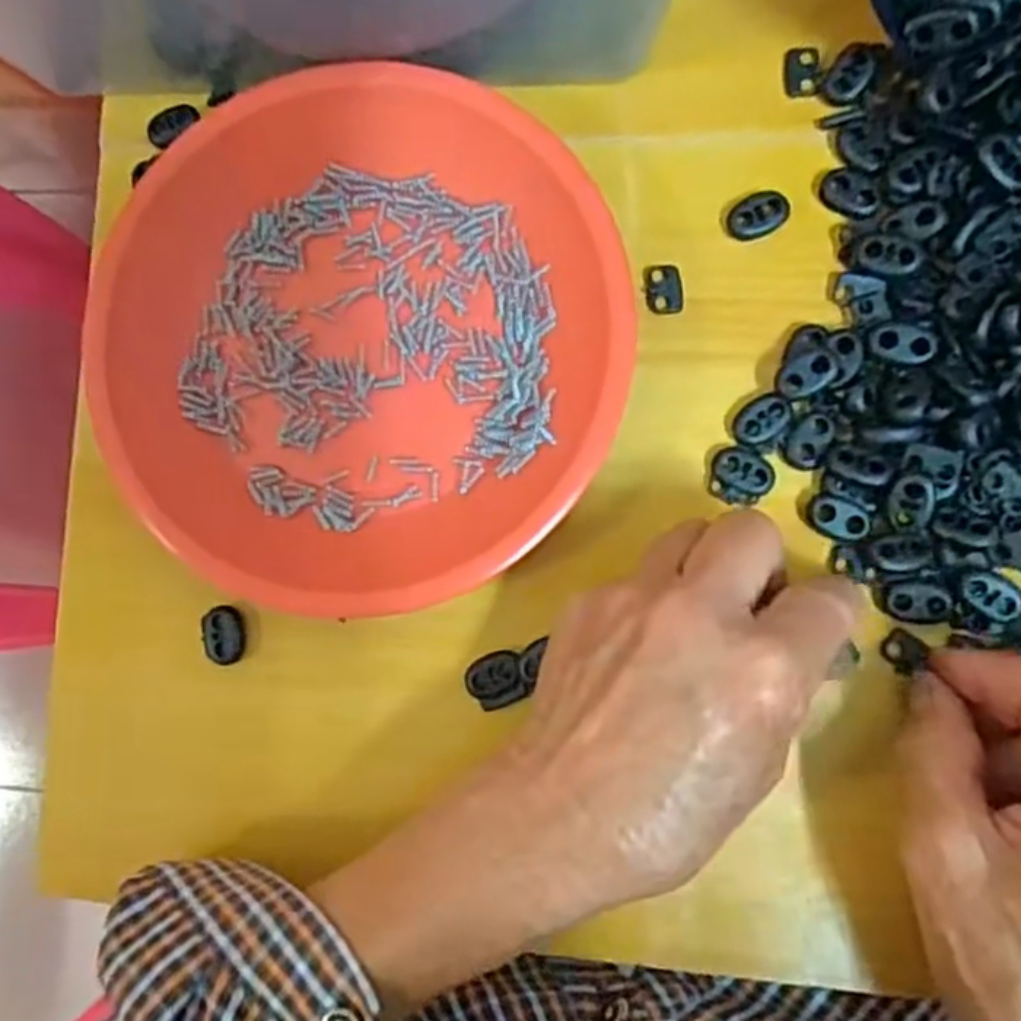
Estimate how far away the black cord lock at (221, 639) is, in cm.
34.0
